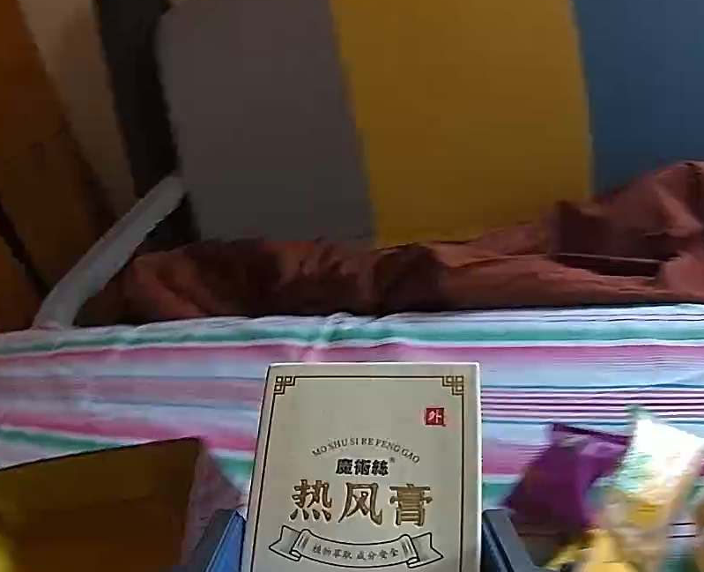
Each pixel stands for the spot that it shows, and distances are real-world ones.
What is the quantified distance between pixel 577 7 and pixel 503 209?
0.365 metres

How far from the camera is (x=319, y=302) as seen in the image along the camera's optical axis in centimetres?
49.1

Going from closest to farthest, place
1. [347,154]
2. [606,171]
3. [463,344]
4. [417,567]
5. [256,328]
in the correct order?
[417,567]
[463,344]
[256,328]
[606,171]
[347,154]

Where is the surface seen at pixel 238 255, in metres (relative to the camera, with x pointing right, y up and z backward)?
(-0.131, 0.037, -0.618)

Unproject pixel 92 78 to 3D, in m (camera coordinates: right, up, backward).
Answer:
(-0.679, 0.580, -1.256)

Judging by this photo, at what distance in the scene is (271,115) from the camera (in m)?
0.930

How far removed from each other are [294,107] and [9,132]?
79.3 centimetres

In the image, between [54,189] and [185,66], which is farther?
[54,189]

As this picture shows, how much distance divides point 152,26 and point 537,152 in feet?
2.711

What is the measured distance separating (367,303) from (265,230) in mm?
613

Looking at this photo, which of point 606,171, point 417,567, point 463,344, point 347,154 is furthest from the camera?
point 347,154

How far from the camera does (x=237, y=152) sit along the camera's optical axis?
97.9 cm

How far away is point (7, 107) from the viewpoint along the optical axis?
44.15 inches

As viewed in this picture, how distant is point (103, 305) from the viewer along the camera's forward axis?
792 mm

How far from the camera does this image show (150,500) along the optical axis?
0.332 meters

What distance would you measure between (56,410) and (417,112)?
26.78 inches

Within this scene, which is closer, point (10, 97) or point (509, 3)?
point (509, 3)

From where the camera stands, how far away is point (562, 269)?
423 millimetres

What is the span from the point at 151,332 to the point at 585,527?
0.444 meters

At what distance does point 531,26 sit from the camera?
742 millimetres

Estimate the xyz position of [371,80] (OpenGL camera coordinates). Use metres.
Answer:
(0.031, 0.342, -0.852)

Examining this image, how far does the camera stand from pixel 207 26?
912 millimetres

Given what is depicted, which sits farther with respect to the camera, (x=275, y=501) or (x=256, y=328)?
(x=256, y=328)
